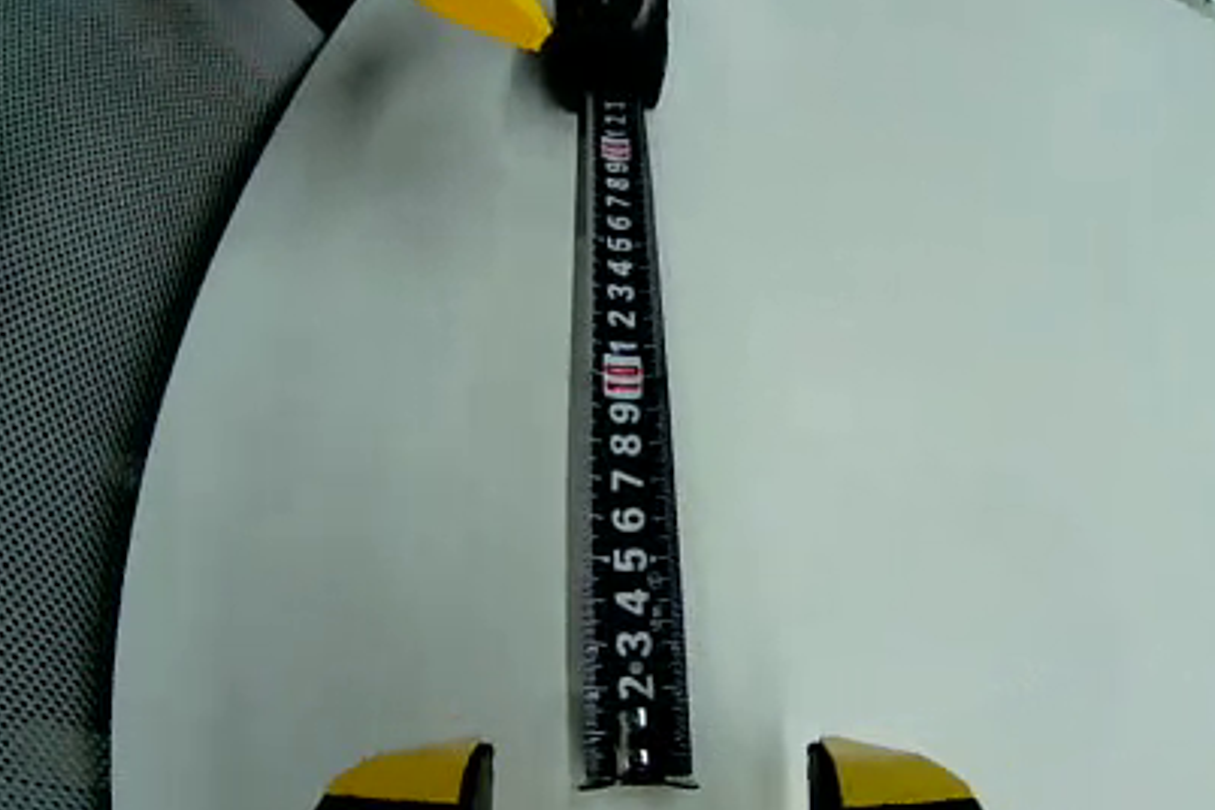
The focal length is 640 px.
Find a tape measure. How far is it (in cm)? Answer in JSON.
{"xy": [630, 633], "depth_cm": 13.7}
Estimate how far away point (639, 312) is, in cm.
17.7
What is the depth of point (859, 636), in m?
0.15
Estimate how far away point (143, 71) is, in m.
0.19
